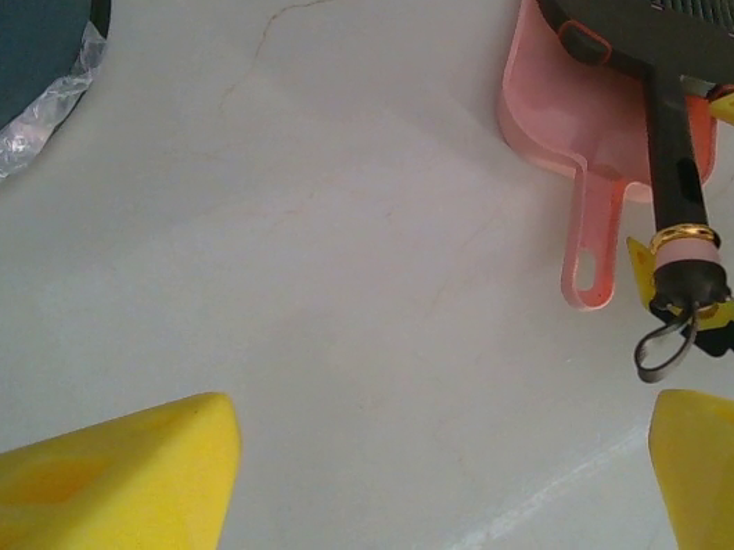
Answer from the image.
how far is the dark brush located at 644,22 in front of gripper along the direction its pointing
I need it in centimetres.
about 26.8 centimetres
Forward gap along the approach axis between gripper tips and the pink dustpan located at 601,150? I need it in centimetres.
about 24.6 centimetres
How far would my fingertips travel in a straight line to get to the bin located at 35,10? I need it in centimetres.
about 25.9 centimetres
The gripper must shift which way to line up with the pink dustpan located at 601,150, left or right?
right
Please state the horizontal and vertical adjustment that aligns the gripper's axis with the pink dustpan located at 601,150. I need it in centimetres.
9.7 centimetres right, 3.5 centimetres down
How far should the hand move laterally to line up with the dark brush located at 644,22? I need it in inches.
4.7 inches right
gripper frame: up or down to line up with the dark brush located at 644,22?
up
